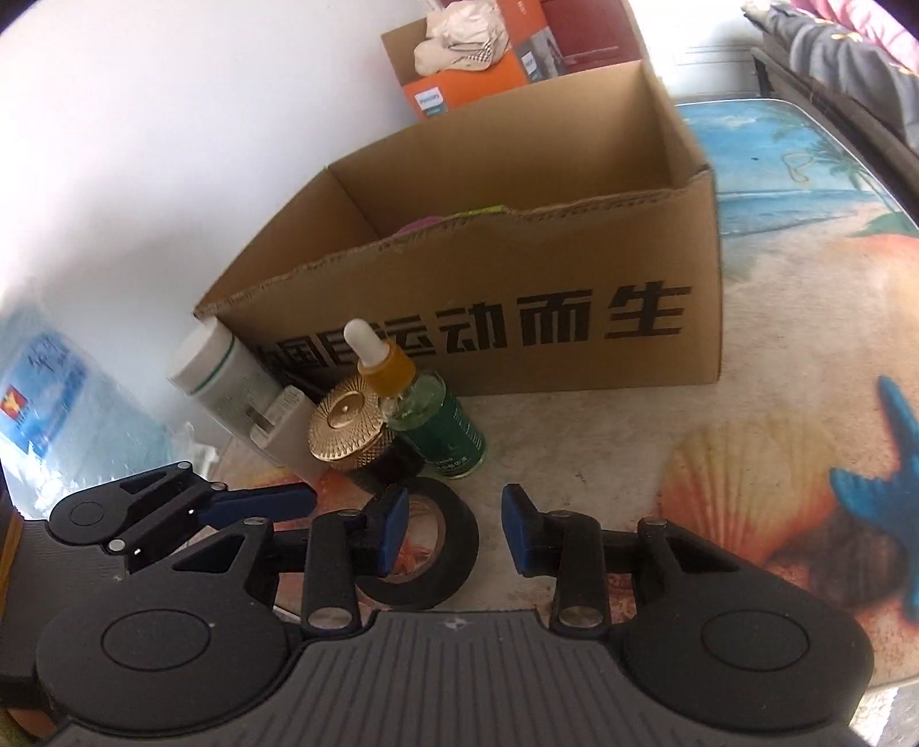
**Question:** Could you tell me whether the green dropper bottle would fit into a gap 1 cm wide?
**Answer:** No.

**Question:** Which has the larger depth value, the green dropper bottle or the cardboard box seen at [591, 284]?
**Answer:** The green dropper bottle.

